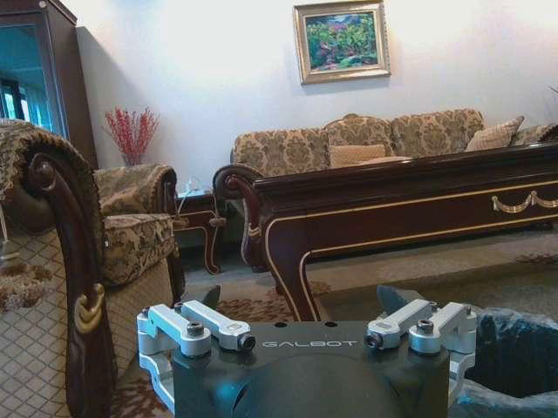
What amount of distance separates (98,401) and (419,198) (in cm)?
90.1

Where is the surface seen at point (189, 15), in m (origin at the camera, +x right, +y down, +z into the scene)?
(-0.766, -1.691, 2.895)

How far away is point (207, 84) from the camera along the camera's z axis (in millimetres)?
2932

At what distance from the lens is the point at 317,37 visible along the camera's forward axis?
9.748ft

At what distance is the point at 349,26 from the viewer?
2981 millimetres

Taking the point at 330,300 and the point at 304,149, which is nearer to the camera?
the point at 330,300

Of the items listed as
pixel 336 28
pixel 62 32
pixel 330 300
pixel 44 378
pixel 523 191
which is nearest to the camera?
pixel 44 378

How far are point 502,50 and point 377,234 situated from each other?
3220 mm

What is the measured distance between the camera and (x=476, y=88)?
309.7cm

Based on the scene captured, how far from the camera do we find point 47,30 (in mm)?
2423

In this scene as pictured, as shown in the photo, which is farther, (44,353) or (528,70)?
(528,70)

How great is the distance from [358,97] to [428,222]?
94.56 inches

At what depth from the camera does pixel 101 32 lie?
2850 mm

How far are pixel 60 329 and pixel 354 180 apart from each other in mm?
725

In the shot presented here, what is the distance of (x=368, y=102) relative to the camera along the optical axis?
3.042 m

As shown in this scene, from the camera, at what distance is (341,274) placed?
71.35 inches

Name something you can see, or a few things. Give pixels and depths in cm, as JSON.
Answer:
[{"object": "table", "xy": [410, 209], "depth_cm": 89.1}, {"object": "bin", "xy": [515, 357], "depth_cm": 46.8}]

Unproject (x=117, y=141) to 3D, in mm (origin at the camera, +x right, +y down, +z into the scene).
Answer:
(-1292, -579, 2721)
